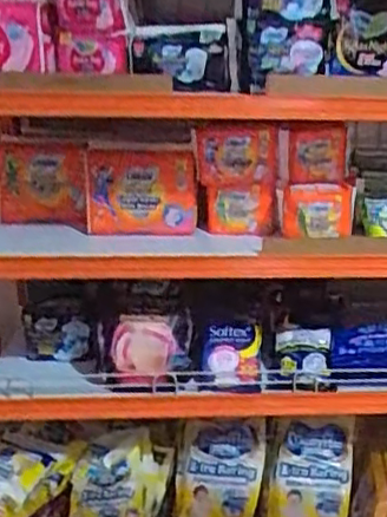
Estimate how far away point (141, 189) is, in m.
1.163
